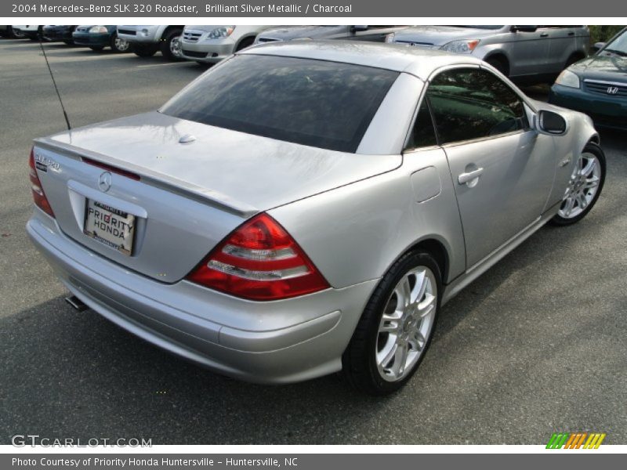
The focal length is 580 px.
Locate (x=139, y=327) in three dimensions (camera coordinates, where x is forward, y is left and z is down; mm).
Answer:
(2338, 704, 377)

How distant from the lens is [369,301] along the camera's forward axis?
7.78ft

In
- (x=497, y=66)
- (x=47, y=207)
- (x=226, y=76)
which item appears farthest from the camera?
(x=497, y=66)

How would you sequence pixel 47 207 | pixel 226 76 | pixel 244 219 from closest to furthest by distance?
pixel 244 219 → pixel 47 207 → pixel 226 76

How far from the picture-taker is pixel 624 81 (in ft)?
22.4

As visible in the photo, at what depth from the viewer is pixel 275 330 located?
206 cm

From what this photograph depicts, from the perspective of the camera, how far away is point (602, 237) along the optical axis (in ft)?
15.1

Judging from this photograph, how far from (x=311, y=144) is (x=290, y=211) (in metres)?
0.61

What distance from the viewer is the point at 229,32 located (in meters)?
11.7

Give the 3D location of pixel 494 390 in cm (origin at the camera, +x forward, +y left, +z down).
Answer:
(279, -88, 75)

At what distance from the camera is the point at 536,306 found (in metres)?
3.57

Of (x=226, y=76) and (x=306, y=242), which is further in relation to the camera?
(x=226, y=76)

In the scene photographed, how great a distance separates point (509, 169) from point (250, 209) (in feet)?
6.14

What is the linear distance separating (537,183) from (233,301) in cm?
241

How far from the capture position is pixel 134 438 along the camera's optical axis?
241cm

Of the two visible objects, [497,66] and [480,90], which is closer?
[480,90]

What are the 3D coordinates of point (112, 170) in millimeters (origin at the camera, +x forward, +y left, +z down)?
(2332, 813, -262)

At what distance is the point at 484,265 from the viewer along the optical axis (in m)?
3.35

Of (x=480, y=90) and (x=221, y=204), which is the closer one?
(x=221, y=204)

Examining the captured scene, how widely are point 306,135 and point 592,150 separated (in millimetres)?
3039

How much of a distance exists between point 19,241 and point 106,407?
208 centimetres

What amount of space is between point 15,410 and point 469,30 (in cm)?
829

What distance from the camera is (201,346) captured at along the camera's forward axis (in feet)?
6.99
